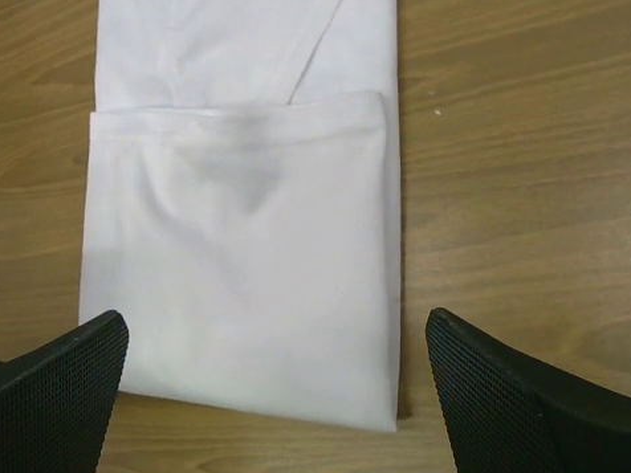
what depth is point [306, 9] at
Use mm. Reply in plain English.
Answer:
The depth of point [306, 9] is 307mm.
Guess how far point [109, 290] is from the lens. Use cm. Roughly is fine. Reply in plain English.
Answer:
The z-distance from the camera to point [109, 290] is 34cm.
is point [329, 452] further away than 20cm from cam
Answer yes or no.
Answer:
Yes
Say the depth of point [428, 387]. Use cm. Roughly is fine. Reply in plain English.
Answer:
Point [428, 387] is at a depth of 26cm.
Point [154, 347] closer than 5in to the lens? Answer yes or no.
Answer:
No
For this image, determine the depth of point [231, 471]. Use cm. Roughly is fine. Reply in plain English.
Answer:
Point [231, 471] lies at roughly 30cm from the camera.
